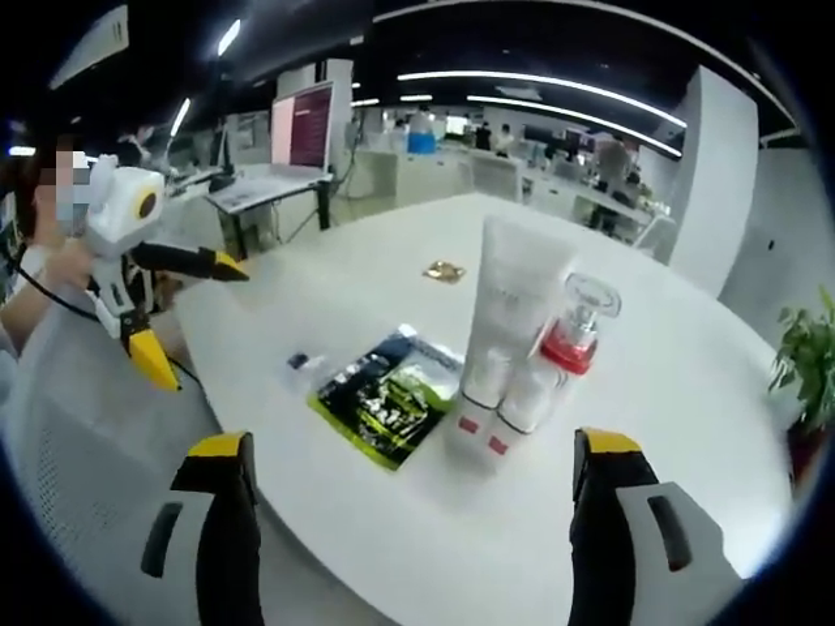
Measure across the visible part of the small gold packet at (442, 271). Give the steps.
True size ≈ 6.7 cm
Opposite edges: (427, 267), (462, 276)
Size in pixels = sqrt((462 - 427)^2 + (276 - 267)^2) = 36 px
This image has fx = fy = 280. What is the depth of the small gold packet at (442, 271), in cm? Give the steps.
Depth = focal length * true size / size in pixels = 280 * 6.7 / 36 = 52.1 cm
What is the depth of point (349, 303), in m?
0.404
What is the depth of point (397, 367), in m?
0.304
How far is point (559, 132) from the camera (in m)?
3.842
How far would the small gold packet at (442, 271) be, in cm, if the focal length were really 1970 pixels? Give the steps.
Depth = focal length * true size / size in pixels = 1970 * 6.7 / 36 = 366.6 cm
